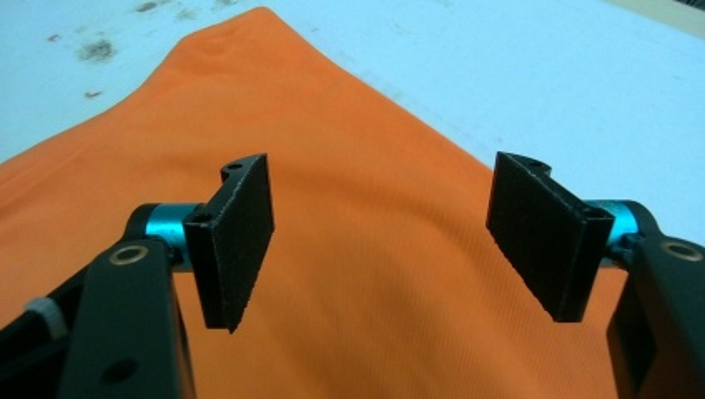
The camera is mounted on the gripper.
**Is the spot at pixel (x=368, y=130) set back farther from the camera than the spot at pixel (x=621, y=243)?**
yes

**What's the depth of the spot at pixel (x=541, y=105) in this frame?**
233 millimeters

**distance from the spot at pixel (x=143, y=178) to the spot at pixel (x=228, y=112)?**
63 millimeters

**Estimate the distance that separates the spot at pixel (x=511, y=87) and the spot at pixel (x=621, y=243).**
190 millimeters

